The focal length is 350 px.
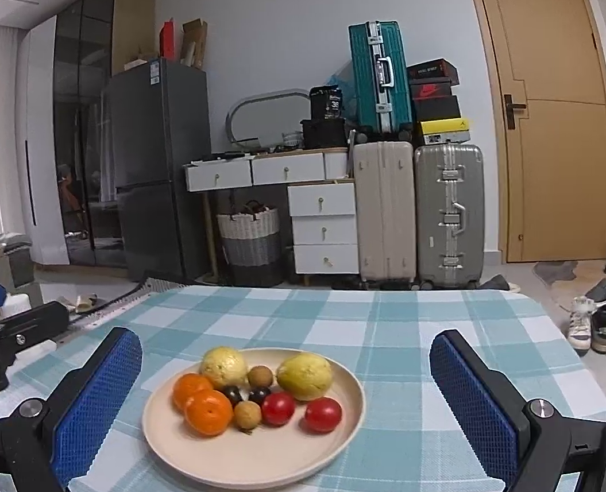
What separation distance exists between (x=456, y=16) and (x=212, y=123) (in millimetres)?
1887

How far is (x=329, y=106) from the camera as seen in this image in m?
1.855

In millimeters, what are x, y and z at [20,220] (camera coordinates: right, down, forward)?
(-2780, -236, 2663)

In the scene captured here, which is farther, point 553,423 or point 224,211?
point 224,211

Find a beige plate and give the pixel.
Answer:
(327, 453)

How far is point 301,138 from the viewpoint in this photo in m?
2.101

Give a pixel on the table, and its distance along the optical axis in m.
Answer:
(413, 316), 0.504 m

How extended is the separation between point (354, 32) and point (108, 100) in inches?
68.74

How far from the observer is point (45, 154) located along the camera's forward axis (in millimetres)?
2451

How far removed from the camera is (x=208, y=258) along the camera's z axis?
91.48 inches

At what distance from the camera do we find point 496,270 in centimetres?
198.5

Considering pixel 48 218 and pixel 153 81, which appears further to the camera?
pixel 48 218

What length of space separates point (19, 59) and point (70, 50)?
2.941ft

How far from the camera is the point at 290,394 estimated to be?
0.314 metres

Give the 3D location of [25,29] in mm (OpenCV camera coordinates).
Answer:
(-2875, -2256, 2282)

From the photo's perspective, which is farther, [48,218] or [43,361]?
[48,218]

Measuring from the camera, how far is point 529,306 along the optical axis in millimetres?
468

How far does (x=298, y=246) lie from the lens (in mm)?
1984

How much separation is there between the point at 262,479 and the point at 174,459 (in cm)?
7.3
